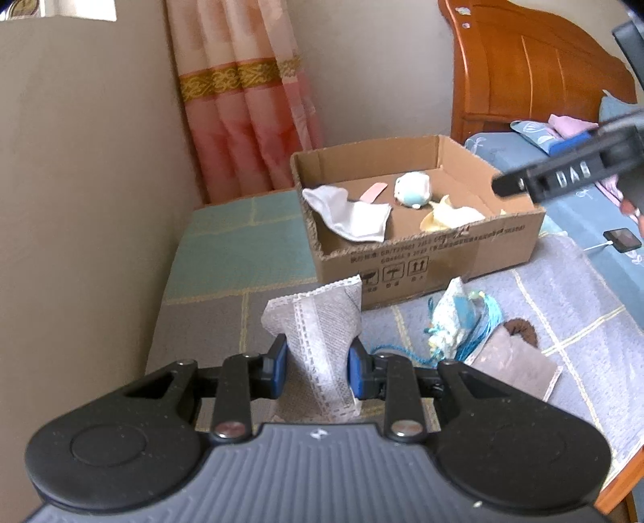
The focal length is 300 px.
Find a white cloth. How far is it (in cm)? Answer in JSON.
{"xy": [349, 213], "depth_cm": 36.6}
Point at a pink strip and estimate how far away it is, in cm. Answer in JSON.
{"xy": [372, 193], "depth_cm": 41.6}
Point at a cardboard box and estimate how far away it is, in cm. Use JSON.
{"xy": [442, 252], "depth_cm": 25.5}
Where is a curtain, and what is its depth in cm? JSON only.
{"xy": [246, 101], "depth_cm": 59.4}
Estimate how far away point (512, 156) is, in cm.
80.3
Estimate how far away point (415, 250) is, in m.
0.247
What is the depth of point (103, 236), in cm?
25.2
